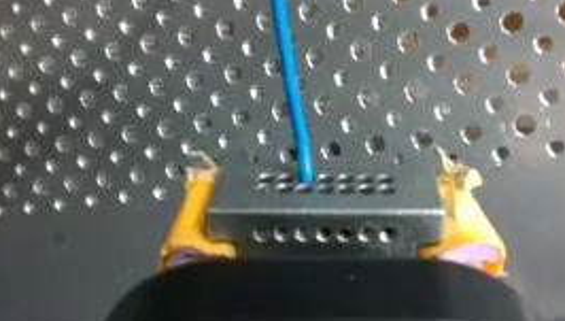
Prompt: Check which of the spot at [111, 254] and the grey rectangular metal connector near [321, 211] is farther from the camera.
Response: spot at [111, 254]

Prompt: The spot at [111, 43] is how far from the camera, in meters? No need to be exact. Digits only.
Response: 0.33

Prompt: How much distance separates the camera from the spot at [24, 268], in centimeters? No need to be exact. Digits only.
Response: 38

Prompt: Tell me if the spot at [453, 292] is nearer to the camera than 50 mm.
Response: nope

